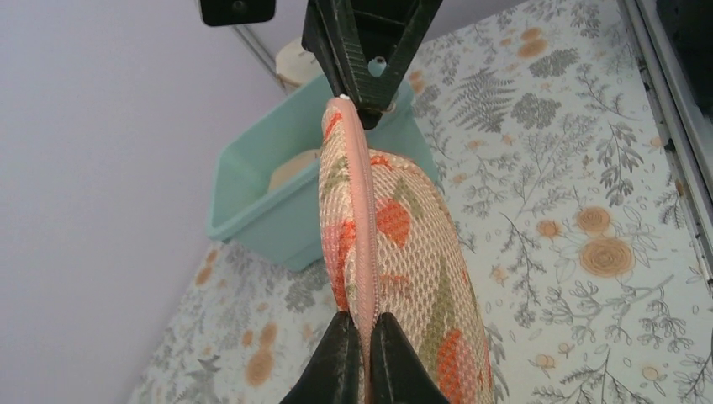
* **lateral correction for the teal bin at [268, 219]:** left
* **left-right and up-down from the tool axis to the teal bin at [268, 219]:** 10.9 cm to the left and 12.6 cm down
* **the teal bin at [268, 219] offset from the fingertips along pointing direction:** 30.0 cm
